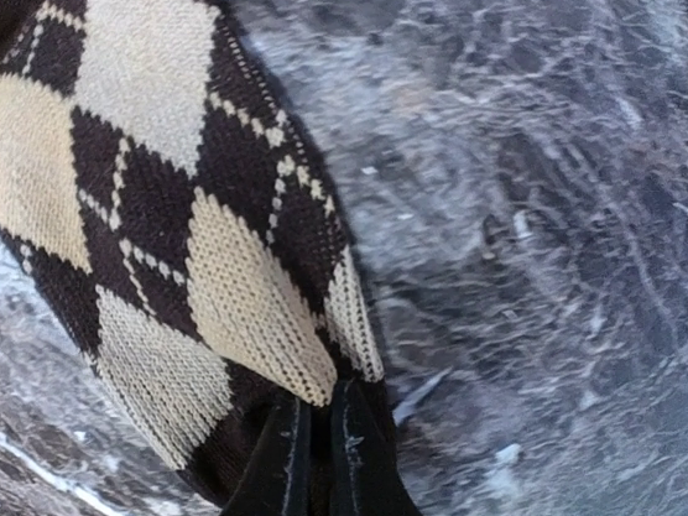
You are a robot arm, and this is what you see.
How far does the spot at (483, 447) sit from the spot at (319, 129)?
(a) 6 cm
(b) 3 cm
(c) 8 cm
(d) 4 cm
Answer: (c) 8 cm
How far does the spot at (24, 422) sit from the spot at (214, 434)?
(a) 14 cm
(b) 6 cm
Answer: (b) 6 cm
How far does the spot at (11, 354) sit from the spot at (522, 84)?
(a) 47 cm
(b) 26 cm
(c) 8 cm
(d) 15 cm
Answer: (d) 15 cm
How much distance separates the camera from the spot at (11, 354)?
(a) 77 cm
(b) 9 cm
(c) 19 cm
(d) 38 cm
Answer: (b) 9 cm
Depth estimate for the spot at (214, 434), please.
(a) 6 cm
(b) 9 cm
Answer: (b) 9 cm
